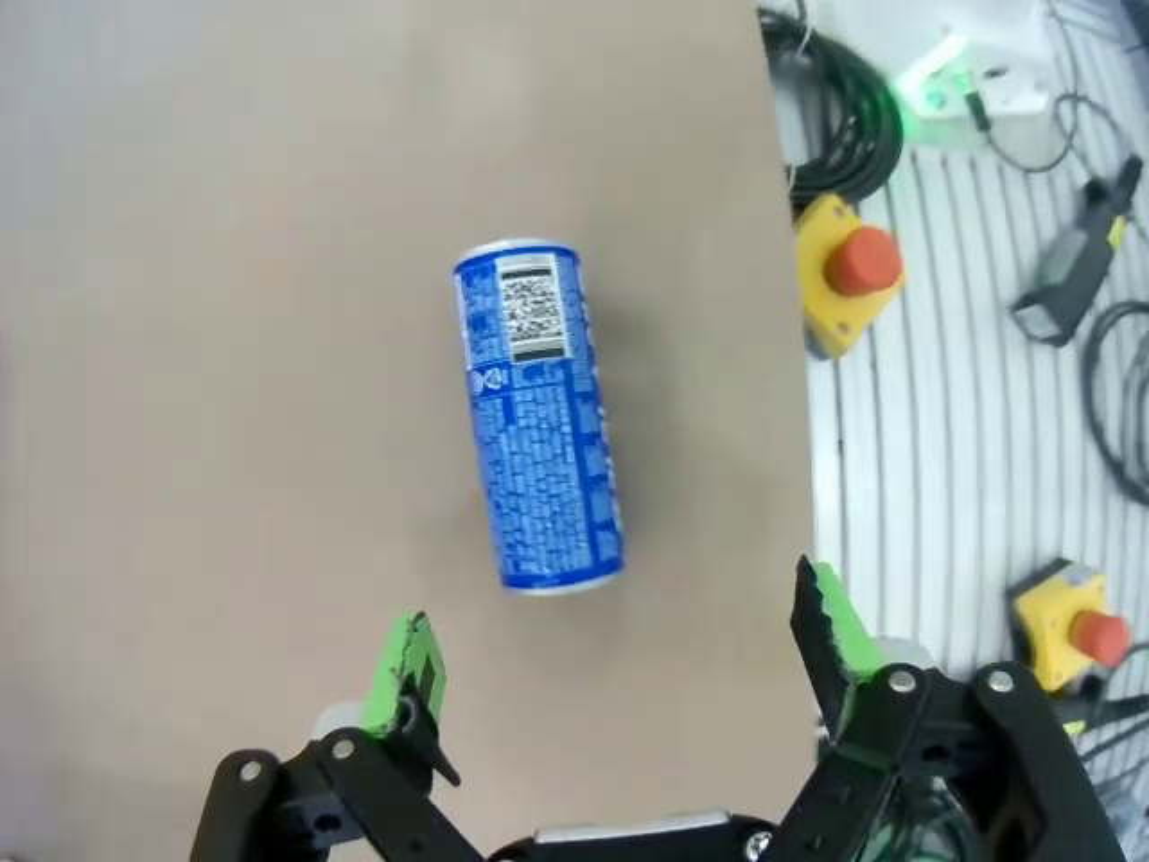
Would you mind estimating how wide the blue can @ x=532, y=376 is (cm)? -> 4.9 cm
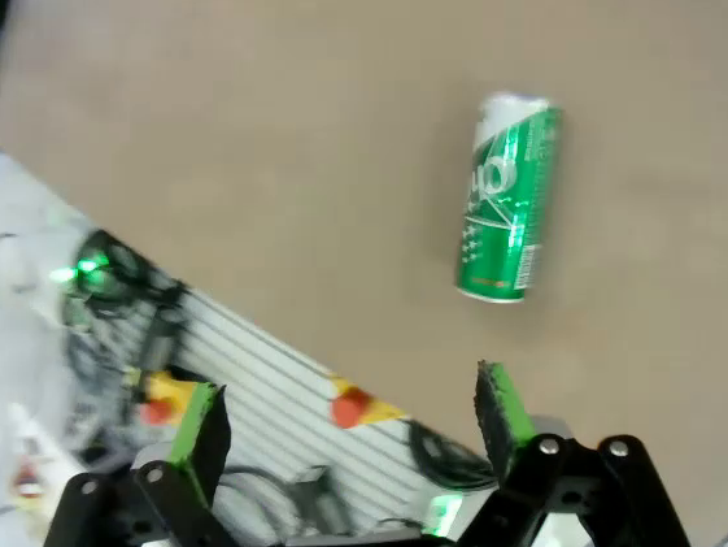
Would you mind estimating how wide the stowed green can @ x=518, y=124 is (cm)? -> 4.9 cm
